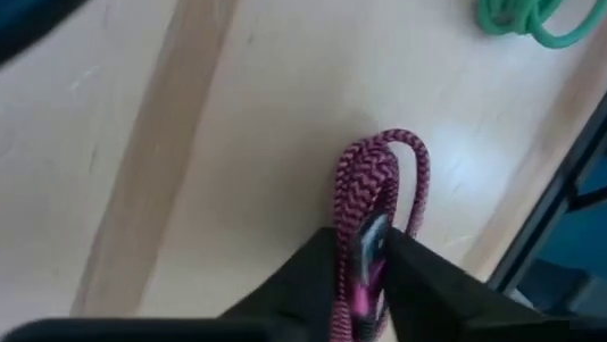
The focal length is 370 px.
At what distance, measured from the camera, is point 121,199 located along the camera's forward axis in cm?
9.3

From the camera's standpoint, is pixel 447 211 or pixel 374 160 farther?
pixel 447 211

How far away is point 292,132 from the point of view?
0.328 feet

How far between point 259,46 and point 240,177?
34 millimetres

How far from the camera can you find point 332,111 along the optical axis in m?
0.10

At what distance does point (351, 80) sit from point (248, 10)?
0.103 ft

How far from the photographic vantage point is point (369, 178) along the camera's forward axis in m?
0.10

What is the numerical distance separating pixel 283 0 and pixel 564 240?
0.519ft

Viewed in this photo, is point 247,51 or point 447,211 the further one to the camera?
point 447,211

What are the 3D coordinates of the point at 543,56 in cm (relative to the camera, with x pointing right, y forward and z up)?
(7.9, 11.7, 3.8)

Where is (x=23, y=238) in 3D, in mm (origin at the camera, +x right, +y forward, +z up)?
(-65, 89, -16)

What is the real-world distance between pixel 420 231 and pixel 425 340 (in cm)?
6.2

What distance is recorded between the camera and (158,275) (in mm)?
104

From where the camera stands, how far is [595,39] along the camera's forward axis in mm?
121

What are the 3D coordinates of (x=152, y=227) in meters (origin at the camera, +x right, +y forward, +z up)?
(-0.039, 0.098, -0.015)

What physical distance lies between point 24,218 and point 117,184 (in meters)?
0.02

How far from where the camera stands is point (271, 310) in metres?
0.06

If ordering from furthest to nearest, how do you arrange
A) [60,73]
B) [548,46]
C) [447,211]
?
1. [447,211]
2. [548,46]
3. [60,73]

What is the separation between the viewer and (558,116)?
5.13 inches

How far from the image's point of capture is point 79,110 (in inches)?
3.25

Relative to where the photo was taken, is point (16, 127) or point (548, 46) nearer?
point (16, 127)

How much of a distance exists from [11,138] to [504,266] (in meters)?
0.17

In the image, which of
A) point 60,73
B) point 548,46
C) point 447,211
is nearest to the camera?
point 60,73
